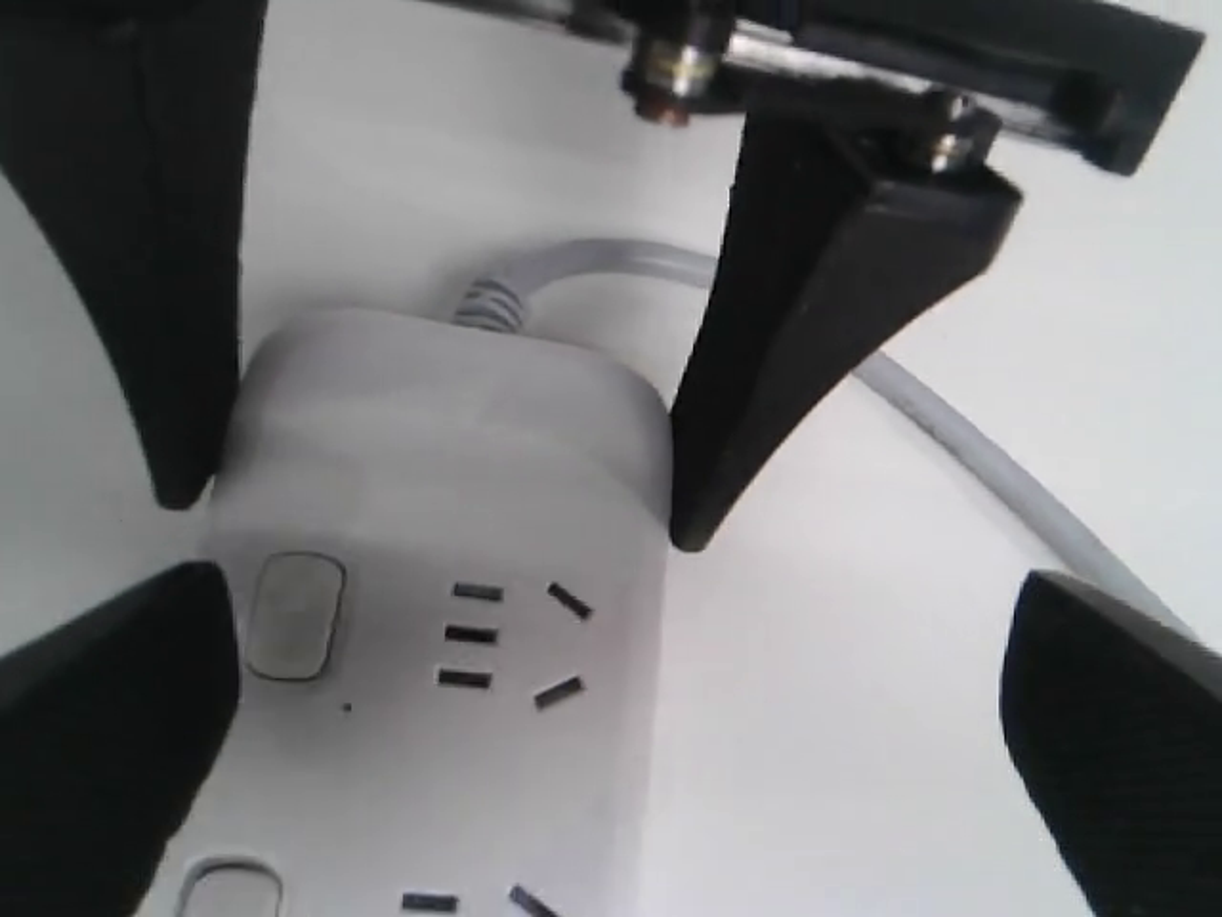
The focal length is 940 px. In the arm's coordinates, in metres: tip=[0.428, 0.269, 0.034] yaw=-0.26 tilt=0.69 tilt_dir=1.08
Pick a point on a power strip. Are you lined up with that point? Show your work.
Power strip: at (443, 497)
Going straight down, the gripper lands at: (580, 693)
Offset right in the picture ≈ -0.022 m
Offset up in the picture ≈ 0.029 m
Picture right, in the arm's axes = (cos(yaw), sin(yaw)) = (cos(-0.26), sin(-0.26)) = (0.966, -0.257)
Picture up, in the arm's axes = (-sin(yaw), cos(yaw)) = (0.257, 0.966)
Move = offset right * picture right + offset up * picture up = -0.022 * (0.966, -0.257) + 0.029 * (0.257, 0.966) = (-0.014, 0.034) m
Goal = tip + move = (0.428, 0.269) + (-0.014, 0.034) = (0.414, 0.303) m
Length of the move = sqrt((-0.014)^2 + 0.034^2) = 0.037 m
Lined up (within 0.02 m)? 0.037 >= 0.02, so no
